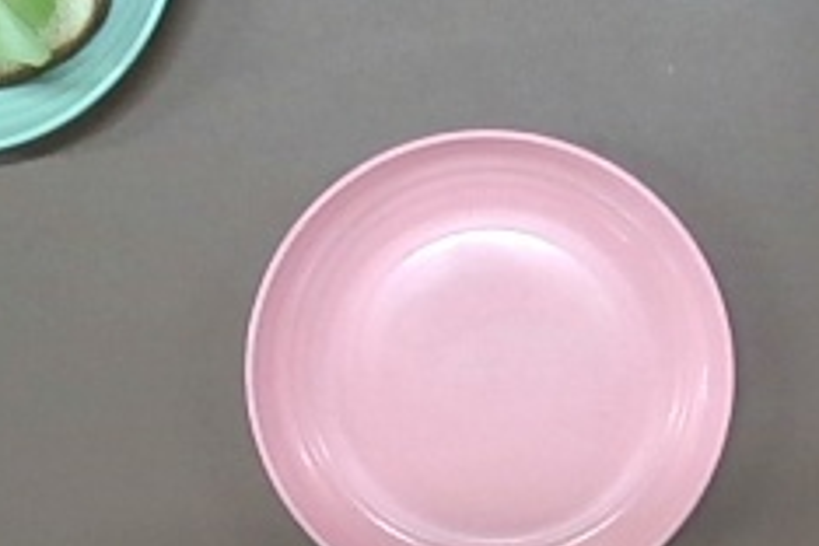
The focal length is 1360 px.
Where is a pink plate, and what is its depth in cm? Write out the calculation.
Location: (488, 327)
Endpoints: (250, 374), (733, 374)
Size in pixels = 733 - 250 = 483 px
True size ≈ 19.7 cm
Depth = focal length × true size / size in pixels = 1360 × 19.7 / 483 = 55.5 cm
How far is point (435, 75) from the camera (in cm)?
55.5
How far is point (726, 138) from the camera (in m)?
0.556
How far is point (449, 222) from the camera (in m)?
0.557
